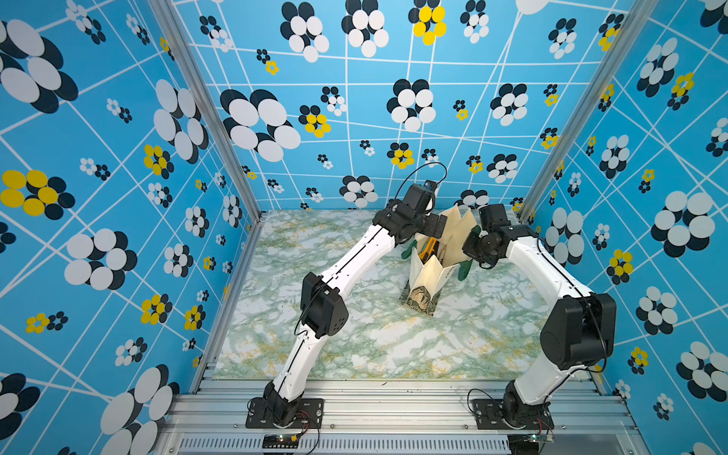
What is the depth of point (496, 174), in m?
1.11
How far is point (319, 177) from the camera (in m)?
1.12
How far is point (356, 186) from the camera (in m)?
1.16
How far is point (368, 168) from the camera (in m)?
1.09
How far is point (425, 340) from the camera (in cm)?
88.4
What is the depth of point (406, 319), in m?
0.93
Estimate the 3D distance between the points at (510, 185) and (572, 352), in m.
0.82
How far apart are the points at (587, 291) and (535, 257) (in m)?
0.11
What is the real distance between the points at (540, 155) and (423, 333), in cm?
78.0
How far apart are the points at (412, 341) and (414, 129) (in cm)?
71.1
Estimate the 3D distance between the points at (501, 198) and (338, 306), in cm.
96.7
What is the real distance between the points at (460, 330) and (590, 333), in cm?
44.8
